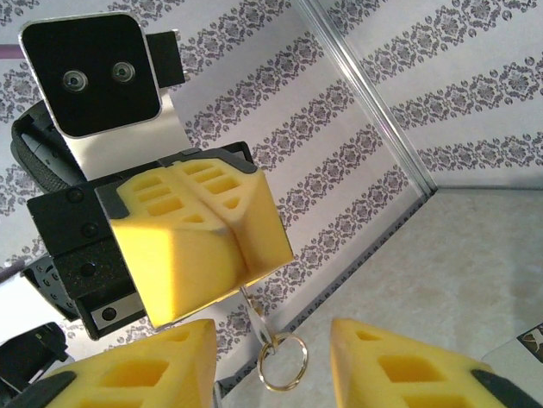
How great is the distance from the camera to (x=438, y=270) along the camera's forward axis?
0.624 m

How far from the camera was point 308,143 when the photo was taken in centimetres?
83.2

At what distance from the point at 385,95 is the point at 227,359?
742mm

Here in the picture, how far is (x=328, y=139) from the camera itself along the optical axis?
845 mm

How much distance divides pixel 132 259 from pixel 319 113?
791 millimetres

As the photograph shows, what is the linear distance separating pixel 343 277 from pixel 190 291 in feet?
2.619

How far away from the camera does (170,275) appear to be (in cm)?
9.0

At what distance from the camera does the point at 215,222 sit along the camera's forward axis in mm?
89

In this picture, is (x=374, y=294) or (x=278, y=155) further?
(x=278, y=155)

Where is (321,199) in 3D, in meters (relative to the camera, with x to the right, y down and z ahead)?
(0.126, -0.011, 0.851)

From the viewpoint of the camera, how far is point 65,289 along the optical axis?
0.446 feet

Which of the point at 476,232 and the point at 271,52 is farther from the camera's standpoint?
the point at 271,52

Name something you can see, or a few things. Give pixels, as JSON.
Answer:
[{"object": "key", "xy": [255, 318]}]

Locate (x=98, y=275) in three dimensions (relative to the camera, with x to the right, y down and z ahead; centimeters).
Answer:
(-7.2, 3.0, 14.1)

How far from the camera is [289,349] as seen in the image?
72.2 cm

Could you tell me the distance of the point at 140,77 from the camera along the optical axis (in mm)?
142

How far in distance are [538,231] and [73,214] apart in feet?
2.166

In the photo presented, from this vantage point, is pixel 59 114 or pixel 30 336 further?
pixel 30 336
